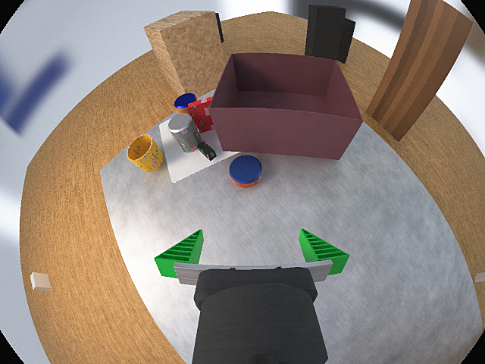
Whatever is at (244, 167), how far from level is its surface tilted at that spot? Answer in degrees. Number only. 0
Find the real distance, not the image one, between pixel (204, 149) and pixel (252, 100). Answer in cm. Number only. 27.5
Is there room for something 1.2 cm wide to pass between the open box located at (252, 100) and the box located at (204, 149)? Yes
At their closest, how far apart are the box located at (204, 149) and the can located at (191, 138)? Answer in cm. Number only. 0.8
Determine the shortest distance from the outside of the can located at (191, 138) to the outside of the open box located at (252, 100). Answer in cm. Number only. 7.3
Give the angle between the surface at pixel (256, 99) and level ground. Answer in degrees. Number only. 0
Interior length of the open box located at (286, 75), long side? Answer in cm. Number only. 34.5
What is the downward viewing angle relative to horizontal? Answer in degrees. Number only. 65
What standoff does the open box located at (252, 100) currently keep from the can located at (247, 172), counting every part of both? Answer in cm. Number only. 2.8
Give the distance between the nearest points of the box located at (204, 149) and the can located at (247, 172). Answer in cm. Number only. 6.5
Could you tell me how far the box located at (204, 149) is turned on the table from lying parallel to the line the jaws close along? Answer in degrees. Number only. 46
